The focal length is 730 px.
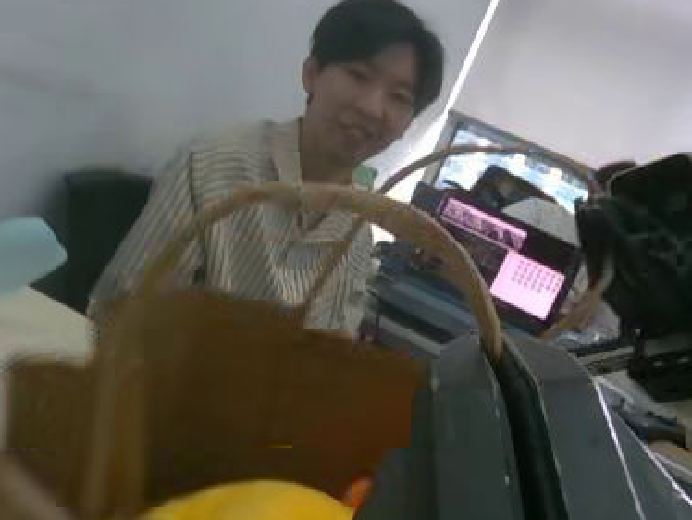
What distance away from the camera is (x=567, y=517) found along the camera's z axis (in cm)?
5.8

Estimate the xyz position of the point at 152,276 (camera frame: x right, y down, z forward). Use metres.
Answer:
(-0.048, 0.004, 0.189)

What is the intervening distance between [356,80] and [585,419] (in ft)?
3.017

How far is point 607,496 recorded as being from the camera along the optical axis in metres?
0.060

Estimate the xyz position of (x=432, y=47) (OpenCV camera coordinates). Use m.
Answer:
(0.114, -0.278, 0.965)

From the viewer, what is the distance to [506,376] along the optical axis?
79mm

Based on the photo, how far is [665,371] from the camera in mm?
301

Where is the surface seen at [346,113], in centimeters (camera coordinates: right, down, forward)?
(0.3, -18.8, 95.9)

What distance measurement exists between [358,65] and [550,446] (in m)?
0.928

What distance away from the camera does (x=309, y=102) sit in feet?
3.219

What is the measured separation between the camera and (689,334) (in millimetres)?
289

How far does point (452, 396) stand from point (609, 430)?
0.016 metres

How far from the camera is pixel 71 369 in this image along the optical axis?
221 mm

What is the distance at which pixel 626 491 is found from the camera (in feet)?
0.199

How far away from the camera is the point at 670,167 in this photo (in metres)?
0.300
